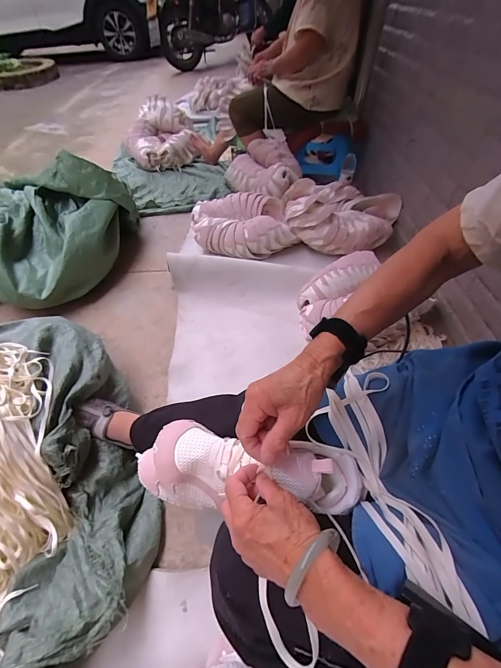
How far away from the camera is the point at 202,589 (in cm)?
58.6

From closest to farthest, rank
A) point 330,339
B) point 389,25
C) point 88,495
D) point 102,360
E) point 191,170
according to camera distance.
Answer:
point 330,339, point 88,495, point 102,360, point 389,25, point 191,170

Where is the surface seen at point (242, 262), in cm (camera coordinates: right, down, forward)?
(-2.9, -25.6, 115.2)

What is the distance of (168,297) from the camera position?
1.174 metres

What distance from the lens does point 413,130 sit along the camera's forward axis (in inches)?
49.23

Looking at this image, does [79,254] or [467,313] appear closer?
[467,313]

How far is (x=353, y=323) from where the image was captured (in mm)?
345

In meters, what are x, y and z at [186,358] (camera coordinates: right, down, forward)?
(-0.188, 0.073, 0.952)

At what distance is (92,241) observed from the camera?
109.6 centimetres

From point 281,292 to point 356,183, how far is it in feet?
2.640

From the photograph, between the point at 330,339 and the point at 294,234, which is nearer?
the point at 330,339

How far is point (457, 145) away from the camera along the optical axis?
949 millimetres

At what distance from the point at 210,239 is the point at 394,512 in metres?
1.122

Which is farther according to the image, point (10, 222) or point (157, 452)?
point (10, 222)

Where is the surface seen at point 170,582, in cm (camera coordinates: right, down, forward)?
(-15.1, 46.6, 60.5)

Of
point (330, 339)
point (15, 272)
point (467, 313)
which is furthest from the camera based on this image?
point (15, 272)

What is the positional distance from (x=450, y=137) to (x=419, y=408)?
967 mm

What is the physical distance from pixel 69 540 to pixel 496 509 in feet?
2.217

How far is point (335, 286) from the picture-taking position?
0.972m

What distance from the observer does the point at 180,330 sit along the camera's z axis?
1.022m

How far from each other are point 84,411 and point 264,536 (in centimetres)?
55.1

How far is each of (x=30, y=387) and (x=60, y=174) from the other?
2.936 feet

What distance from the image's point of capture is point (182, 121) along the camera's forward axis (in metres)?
2.055
